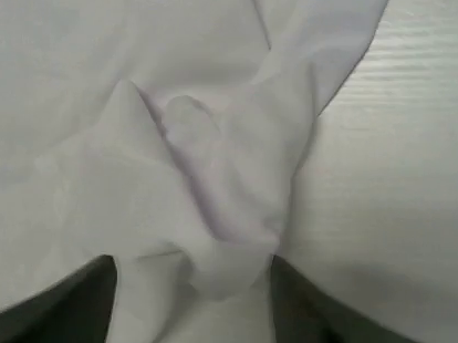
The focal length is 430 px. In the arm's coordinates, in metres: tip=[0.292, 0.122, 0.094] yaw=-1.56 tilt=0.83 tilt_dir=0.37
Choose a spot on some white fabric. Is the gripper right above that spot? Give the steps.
White fabric: at (69, 105)
Spot straight below the gripper: (240, 239)
Gap right in the picture ≈ -0.110 m
Gap up in the picture ≈ 0.067 m
Picture right, in the arm's axes = (cos(yaw), sin(yaw)) = (cos(-1.56), sin(-1.56)) = (0.011, -1.000)
Picture up, in the arm's axes = (-sin(yaw), cos(yaw)) = (1.000, 0.011)
Move = gap right · picture right + gap up · picture up = -0.110 · (0.011, -1.000) + 0.067 · (1.000, 0.011) = (0.066, 0.111) m
Goal = tip + move = (0.292, 0.122) + (0.066, 0.111) = (0.358, 0.233) m
Length of the move = √(0.066² + 0.111²) = 0.129 m
Lined up (within 0.02 m)? 0.129 ≥ 0.02, so no
